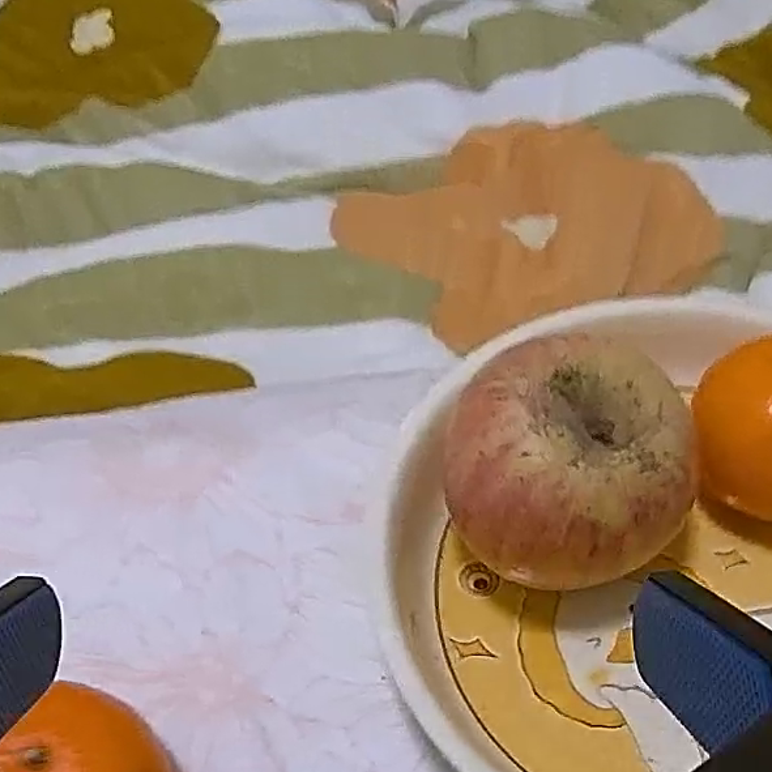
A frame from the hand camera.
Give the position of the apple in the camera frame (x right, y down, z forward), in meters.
[0.056, 0.020, 0.240]
